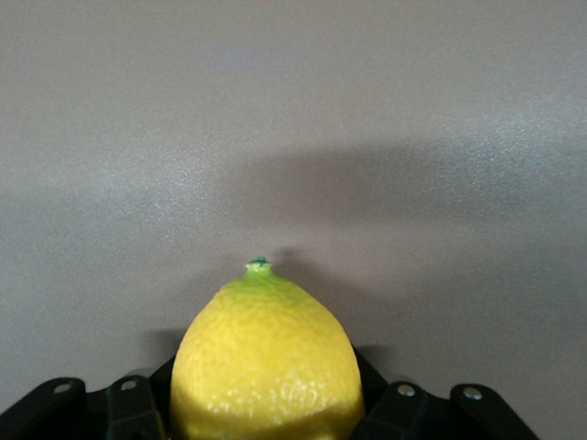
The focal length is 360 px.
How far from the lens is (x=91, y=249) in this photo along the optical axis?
14.5 cm

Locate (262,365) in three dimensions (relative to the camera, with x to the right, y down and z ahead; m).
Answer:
(-0.009, 0.037, 0.094)

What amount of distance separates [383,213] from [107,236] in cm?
11.2

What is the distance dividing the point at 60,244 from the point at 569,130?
207 millimetres

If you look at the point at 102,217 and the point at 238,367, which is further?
the point at 102,217

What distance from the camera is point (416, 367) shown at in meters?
0.146

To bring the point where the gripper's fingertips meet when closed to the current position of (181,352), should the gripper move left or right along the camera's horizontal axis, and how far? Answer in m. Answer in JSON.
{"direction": "left", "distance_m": 0.025}

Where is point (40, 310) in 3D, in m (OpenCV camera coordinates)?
(-0.107, 0.036, 0.148)

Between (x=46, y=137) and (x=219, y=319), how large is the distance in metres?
0.106

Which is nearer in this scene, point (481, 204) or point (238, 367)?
point (238, 367)

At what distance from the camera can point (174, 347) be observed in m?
0.144

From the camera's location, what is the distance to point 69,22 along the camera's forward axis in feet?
0.448

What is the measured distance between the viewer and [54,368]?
0.150 meters

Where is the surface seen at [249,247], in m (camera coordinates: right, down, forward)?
(-0.019, 0.010, 0.143)

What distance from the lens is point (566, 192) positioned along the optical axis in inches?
5.44

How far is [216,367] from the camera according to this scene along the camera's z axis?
0.312 feet

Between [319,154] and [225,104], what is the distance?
0.136ft

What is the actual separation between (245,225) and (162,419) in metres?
0.072

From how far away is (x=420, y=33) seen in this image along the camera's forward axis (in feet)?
0.439

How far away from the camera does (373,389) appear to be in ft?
0.391

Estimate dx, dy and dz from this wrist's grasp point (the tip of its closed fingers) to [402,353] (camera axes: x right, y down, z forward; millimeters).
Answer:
(54, -9, -18)

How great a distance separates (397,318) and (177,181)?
105mm

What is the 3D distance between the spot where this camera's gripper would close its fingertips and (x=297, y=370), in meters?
0.073

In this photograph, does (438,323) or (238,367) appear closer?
(238,367)
